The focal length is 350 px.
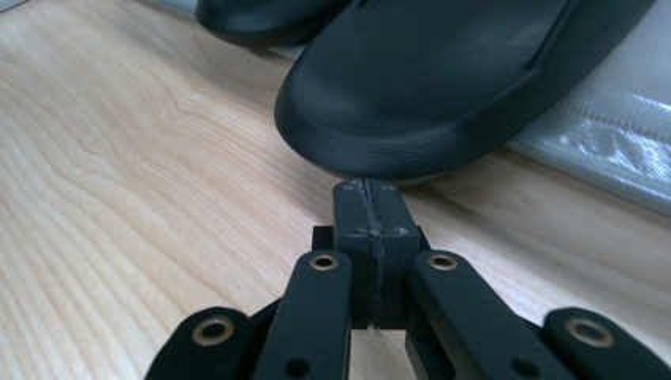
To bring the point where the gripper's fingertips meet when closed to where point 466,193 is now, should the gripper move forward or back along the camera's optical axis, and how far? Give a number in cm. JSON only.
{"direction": "forward", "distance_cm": 2.1}

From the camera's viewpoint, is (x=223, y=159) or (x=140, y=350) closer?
(x=140, y=350)

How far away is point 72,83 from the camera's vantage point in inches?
9.19

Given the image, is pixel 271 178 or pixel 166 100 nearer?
pixel 271 178

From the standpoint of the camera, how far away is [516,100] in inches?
3.64

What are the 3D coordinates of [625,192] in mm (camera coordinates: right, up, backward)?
(100, -1, -117)

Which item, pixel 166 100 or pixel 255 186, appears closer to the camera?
pixel 255 186

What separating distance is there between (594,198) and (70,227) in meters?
0.23

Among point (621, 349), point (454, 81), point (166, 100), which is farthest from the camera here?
point (166, 100)

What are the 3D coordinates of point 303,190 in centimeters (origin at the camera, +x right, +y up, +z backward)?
(-1.4, -0.1, -14.9)

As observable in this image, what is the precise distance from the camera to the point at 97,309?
140 millimetres

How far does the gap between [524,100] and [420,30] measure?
0.06 m

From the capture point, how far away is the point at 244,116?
181 millimetres

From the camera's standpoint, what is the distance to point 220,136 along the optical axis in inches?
6.96

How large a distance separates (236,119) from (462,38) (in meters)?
0.12

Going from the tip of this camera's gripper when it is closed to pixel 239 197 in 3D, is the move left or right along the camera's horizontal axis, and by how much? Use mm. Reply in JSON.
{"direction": "left", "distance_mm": 51}

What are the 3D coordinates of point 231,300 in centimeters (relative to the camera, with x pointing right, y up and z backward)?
(-3.9, -4.2, -13.1)

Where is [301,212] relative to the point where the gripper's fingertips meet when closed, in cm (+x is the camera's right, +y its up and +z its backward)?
(-2.3, -0.3, -3.2)

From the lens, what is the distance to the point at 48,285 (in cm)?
15.1

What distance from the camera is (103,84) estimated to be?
0.735 ft

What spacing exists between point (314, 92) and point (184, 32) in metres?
0.17

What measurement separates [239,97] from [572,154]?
0.519ft

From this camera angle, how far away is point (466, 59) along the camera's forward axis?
0.11 metres

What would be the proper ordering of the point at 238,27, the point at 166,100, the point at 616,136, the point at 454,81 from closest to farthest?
the point at 454,81, the point at 616,136, the point at 238,27, the point at 166,100

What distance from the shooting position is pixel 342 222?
0.263ft

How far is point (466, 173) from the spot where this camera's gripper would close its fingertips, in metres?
0.05

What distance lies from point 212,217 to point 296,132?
6.4cm
